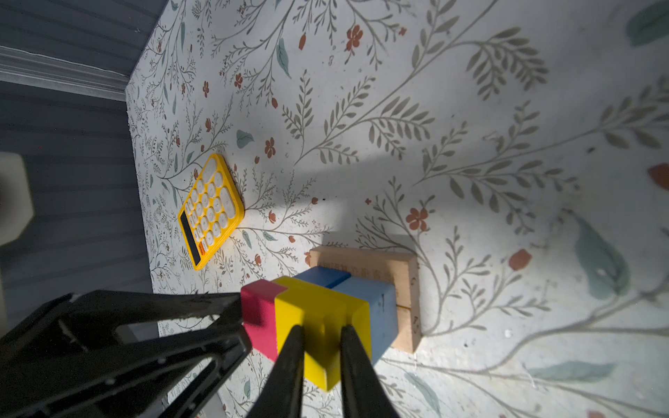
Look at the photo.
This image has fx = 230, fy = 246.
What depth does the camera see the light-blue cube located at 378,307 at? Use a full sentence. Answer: The camera is separated from the light-blue cube located at 378,307 by 0.118 metres.
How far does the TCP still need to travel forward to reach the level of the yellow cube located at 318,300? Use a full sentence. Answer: Only counting the approach direction, the yellow cube located at 318,300 is forward of the fingertip plane by 0.013 metres.
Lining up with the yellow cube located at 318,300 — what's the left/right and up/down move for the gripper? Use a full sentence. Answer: Lining up the fingers on the yellow cube located at 318,300 means moving them 0.001 metres to the left and 0.006 metres up.
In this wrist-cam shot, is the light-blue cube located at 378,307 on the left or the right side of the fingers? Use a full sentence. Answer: Relative to the end effector, the light-blue cube located at 378,307 falls on the right.
